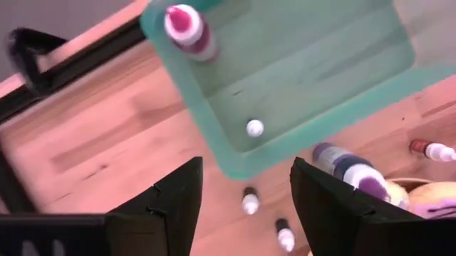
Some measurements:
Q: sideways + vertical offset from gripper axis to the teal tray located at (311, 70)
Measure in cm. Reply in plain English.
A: Lining the jaws up with the teal tray requires a translation of 8.3 centimeters right and 3.0 centimeters up.
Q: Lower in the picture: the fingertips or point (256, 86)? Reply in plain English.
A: The fingertips are lower in the picture.
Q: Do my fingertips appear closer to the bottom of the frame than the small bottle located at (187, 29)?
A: Yes.
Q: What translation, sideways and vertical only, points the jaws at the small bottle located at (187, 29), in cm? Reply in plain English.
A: Lining the jaws up with the small bottle located at (187, 29) requires a translation of 4.2 centimeters left and 6.7 centimeters up.
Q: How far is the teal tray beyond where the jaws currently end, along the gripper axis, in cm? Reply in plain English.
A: Along the gripper's pointing direction, the teal tray lies ahead of the fingertips by 17.6 centimeters.
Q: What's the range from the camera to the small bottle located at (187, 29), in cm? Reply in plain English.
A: From the viewpoint of this photo, the small bottle located at (187, 29) is 17.5 centimeters away.
